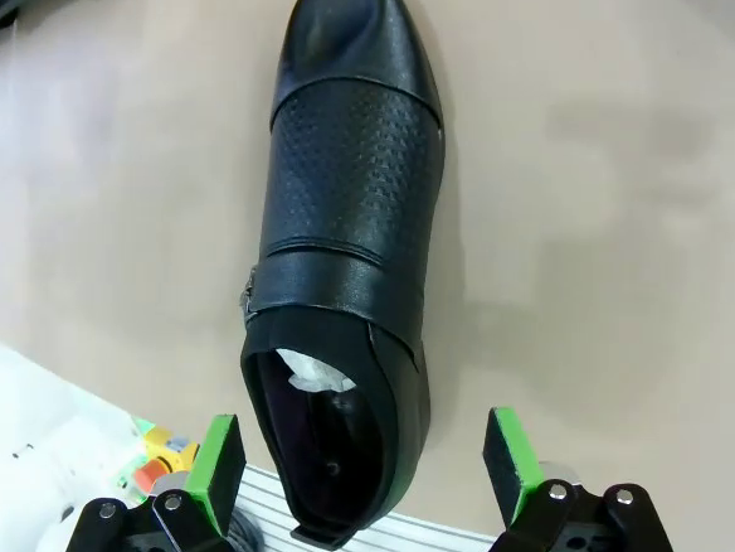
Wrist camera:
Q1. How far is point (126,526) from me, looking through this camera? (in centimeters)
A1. about 8.1 cm

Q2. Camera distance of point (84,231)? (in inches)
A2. about 13.1 in

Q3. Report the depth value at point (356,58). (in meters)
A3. about 0.180 m

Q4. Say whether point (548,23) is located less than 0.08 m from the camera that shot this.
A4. no

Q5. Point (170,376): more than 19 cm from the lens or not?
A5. yes

